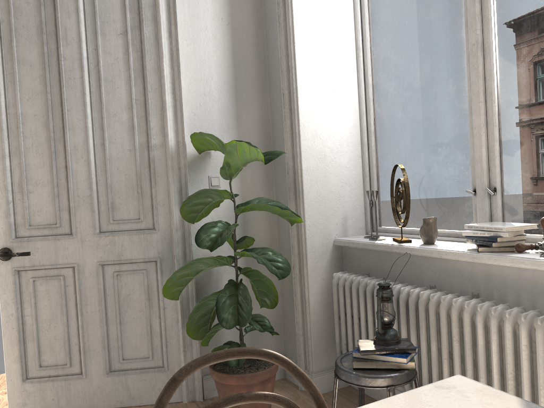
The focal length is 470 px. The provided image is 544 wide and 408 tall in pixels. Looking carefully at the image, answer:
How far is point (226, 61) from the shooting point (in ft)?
9.91

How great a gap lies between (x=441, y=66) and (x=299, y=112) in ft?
2.72

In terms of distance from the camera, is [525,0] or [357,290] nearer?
[525,0]

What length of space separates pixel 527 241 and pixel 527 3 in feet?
3.44

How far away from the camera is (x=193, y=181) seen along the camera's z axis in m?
2.92

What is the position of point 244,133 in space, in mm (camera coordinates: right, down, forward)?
(-182, -487, 3079)

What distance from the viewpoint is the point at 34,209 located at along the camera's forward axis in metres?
2.82

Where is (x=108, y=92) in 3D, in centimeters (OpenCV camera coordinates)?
(-98, -70, 284)

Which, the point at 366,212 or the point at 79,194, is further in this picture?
the point at 366,212

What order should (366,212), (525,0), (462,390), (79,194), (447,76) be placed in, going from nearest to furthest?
(462,390) < (525,0) < (447,76) < (79,194) < (366,212)

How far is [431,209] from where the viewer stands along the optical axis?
2637 millimetres

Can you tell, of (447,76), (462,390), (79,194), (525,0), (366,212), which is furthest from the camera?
(366,212)

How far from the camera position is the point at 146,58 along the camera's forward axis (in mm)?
2828

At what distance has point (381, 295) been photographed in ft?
6.37

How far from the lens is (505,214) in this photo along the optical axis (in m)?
2.23

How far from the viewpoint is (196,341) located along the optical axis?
2892 mm

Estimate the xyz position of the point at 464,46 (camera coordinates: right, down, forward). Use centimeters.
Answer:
(97, -81, 237)

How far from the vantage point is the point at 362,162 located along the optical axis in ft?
10.1

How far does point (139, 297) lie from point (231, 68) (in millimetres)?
1556

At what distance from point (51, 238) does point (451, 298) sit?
2.24 meters

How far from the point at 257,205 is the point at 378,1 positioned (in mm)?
1478

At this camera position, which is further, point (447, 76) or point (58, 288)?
point (58, 288)

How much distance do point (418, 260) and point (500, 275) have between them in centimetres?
47
